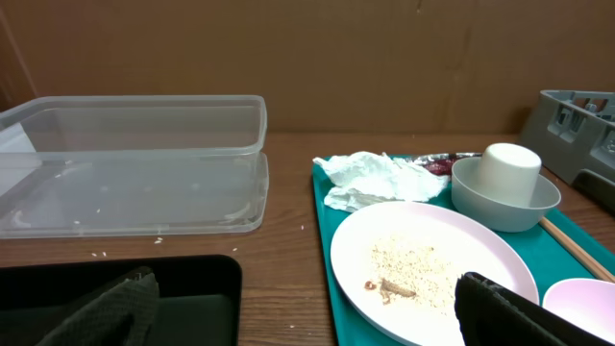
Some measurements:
1. Seen from the camera, to align the gripper with the white cup, should I move the gripper left or right?
Right
2. Coming at the white cup from the side opposite the gripper: is that from the right or left in the image?
Right
3. Viewed in portrait after a clockwise quarter-turn, does the plate seen at 468,243 lie toward the top or bottom?
Bottom
4. Which side should I shove the teal plastic tray seen at 553,265 from, left or right, so it slides out of the frame across the closer side edge?
Left
5. If this photo were cropped to just its left half, would most of the teal plastic tray seen at 553,265 survive the crop?
No
